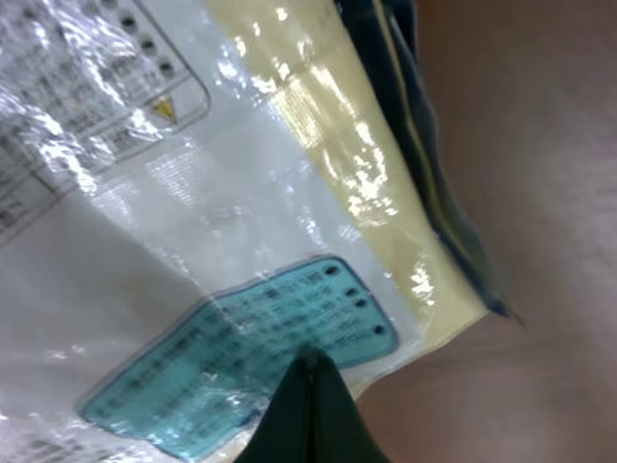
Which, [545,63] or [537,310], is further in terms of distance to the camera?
[537,310]

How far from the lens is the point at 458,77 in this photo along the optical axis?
0.082 m

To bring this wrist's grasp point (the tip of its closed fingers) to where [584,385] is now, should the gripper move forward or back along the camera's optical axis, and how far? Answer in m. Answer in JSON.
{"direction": "forward", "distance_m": 0.025}

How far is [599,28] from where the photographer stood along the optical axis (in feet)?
0.259

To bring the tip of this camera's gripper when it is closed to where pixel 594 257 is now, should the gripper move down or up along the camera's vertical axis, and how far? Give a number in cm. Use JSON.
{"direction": "up", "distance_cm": 2.7}

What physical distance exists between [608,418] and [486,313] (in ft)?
0.212

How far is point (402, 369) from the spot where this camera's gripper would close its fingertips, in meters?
0.032

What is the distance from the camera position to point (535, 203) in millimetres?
95

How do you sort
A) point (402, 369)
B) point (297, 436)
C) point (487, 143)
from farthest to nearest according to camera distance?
point (402, 369), point (487, 143), point (297, 436)

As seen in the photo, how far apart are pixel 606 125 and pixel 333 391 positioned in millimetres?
80

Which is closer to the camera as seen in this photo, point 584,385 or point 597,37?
point 597,37

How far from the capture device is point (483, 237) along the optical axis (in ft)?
0.322

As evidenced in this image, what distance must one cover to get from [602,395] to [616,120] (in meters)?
0.084

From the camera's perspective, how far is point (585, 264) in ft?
0.335

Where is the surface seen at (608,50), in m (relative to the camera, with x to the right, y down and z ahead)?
(0.060, -0.036, 0.081)

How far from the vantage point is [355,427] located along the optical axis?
66mm

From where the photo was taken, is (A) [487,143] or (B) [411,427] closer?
(A) [487,143]

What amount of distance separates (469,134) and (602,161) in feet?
0.104

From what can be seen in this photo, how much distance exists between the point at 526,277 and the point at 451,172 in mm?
36

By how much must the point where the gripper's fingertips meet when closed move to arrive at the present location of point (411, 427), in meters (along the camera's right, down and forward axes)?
(0.030, 0.025, 0.030)

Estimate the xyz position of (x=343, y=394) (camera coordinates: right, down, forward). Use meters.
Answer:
(0.007, 0.030, 0.077)

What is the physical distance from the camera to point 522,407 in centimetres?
12.3

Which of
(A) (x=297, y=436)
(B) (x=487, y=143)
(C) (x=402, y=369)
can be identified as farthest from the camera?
(C) (x=402, y=369)

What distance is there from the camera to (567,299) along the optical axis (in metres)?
0.106

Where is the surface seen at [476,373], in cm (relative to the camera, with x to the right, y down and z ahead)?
(4.8, 4.0, 11.7)

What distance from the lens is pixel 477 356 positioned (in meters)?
0.114

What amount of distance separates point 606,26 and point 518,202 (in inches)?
1.49
